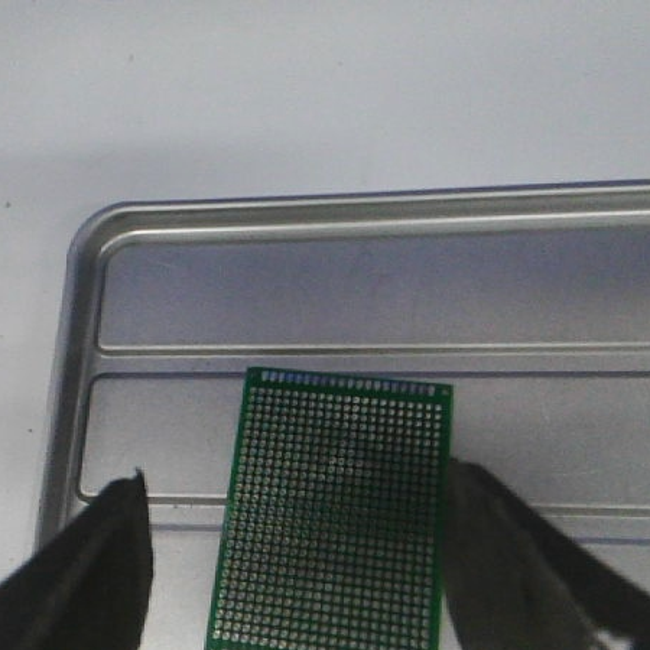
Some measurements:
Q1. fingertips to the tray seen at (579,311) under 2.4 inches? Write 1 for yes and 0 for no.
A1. 0

